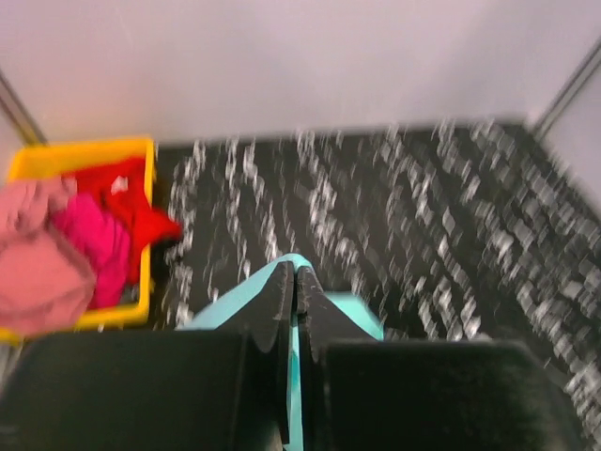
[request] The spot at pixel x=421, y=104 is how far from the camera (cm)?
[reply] 85.0cm
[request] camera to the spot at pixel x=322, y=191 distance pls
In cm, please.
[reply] 75.4cm
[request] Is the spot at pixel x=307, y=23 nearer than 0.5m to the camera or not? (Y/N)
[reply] N
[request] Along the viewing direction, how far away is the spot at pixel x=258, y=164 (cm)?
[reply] 78.5cm
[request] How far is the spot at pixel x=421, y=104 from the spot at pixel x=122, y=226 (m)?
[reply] 0.687m
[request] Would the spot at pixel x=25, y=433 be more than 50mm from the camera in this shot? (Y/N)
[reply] N
